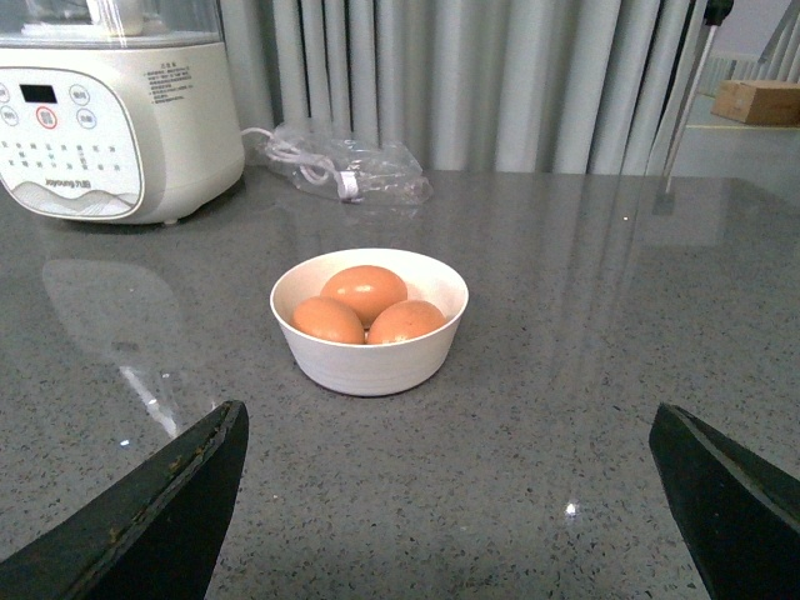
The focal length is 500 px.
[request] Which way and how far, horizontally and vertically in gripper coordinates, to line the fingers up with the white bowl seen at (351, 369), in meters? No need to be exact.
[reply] Shift 0.04 meters left and 0.10 meters down.
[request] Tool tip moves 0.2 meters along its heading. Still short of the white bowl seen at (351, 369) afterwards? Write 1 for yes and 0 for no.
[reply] 0
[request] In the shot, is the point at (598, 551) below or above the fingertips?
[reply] In the shot, the point at (598, 551) is below the fingertips.
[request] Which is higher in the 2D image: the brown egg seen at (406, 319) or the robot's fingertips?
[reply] The brown egg seen at (406, 319) is higher in the 2D image.
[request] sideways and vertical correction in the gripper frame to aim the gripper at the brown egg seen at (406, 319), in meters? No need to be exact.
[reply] You'd move 0.01 meters left and 0.08 meters down.
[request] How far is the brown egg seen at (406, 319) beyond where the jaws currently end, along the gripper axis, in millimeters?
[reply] About 165 millimeters along the axis.
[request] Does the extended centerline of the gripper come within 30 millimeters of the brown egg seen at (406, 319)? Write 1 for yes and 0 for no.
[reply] 0
